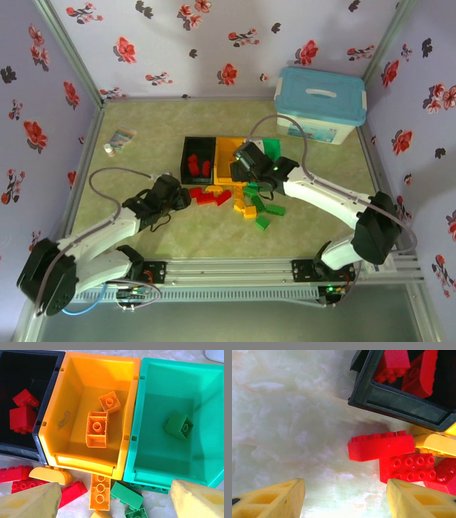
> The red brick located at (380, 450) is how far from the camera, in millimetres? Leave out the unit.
133
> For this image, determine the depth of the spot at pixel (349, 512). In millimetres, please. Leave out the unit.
148
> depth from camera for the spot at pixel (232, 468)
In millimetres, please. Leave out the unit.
121
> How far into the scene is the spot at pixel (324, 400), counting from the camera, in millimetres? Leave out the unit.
153
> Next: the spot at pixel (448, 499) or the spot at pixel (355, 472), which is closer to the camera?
spot at pixel (448, 499)
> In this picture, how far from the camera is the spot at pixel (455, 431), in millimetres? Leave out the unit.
157
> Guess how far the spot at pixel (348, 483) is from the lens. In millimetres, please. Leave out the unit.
151
